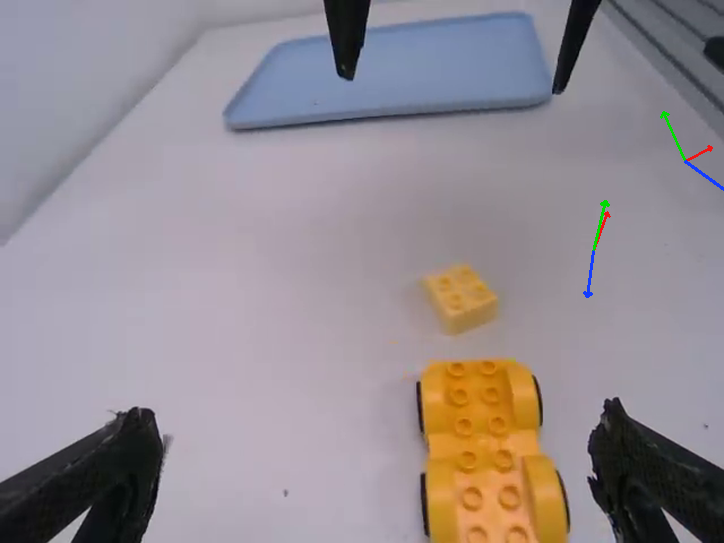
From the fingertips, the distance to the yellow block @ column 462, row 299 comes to 0.183 metres.
